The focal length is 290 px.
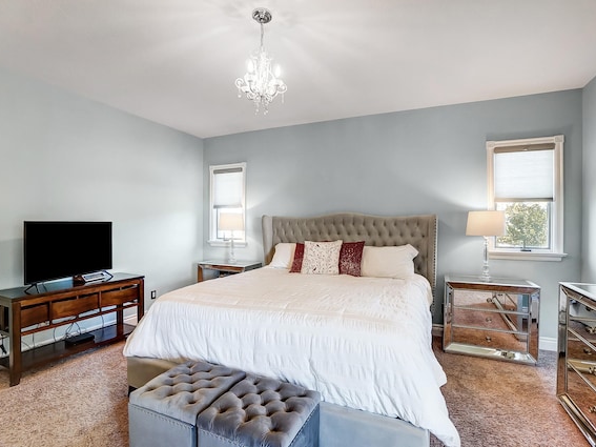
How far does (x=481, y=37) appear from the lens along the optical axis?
7.14ft

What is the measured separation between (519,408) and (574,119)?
2937mm

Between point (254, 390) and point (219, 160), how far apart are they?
13.4 feet

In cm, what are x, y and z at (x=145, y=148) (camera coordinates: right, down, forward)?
(-209, -103, 417)

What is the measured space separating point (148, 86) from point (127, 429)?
3067 mm

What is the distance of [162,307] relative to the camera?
218 centimetres

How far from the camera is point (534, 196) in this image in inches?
124

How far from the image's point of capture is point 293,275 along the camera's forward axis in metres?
3.29

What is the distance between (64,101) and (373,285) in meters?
3.79

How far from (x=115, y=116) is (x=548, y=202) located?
17.1 ft

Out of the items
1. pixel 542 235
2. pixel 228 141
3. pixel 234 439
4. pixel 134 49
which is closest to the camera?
pixel 234 439

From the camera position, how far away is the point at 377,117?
12.6ft

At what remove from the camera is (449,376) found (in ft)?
8.38

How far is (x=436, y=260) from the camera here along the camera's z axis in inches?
138

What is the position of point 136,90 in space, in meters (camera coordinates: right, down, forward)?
(-1.75, -1.44, 3.29)

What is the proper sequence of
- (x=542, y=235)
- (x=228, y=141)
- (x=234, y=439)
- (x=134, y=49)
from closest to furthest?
(x=234, y=439)
(x=134, y=49)
(x=542, y=235)
(x=228, y=141)

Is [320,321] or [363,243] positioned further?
[363,243]

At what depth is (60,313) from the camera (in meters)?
2.80

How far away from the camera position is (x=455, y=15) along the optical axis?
1957 millimetres

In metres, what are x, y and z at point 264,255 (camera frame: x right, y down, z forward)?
(-0.50, 0.48, 4.49)

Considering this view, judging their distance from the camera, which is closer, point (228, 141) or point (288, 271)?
point (288, 271)

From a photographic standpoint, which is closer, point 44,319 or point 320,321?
point 320,321

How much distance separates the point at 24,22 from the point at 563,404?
4.73m
